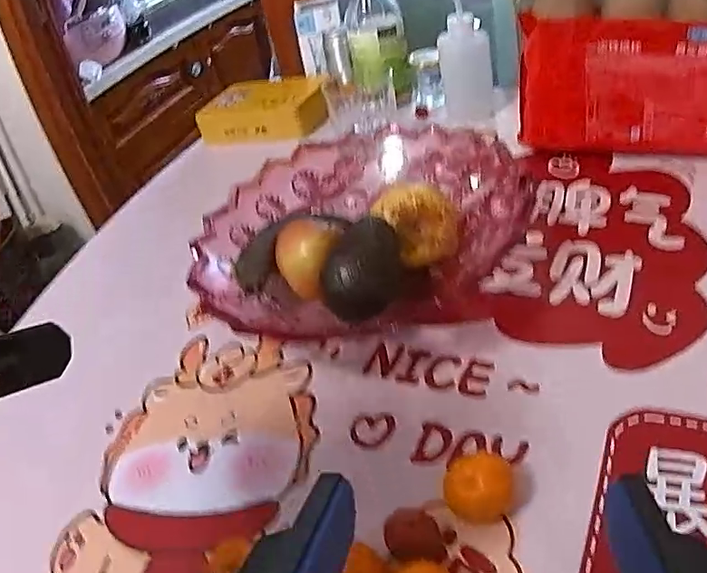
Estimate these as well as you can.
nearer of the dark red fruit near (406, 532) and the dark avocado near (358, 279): the dark red fruit
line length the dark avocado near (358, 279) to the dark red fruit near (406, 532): 17.3 centimeters
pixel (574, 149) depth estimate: 54.2 centimeters
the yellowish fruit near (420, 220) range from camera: 42.1 centimeters
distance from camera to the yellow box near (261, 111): 70.8 centimeters
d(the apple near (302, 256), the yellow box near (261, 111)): 37.1 centimeters
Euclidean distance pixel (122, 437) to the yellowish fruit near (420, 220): 29.3 centimeters
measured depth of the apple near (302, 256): 41.5 centimeters
